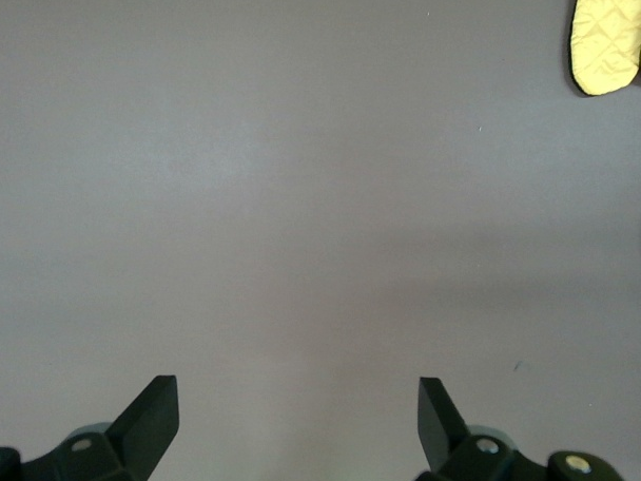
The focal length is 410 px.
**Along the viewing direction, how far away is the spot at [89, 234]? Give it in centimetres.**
64.2 centimetres

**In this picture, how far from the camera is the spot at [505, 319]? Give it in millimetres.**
640 millimetres

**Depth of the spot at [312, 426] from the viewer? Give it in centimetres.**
67.0 centimetres

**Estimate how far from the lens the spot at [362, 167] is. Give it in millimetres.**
617 millimetres

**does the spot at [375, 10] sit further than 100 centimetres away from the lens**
no

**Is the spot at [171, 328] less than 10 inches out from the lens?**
no

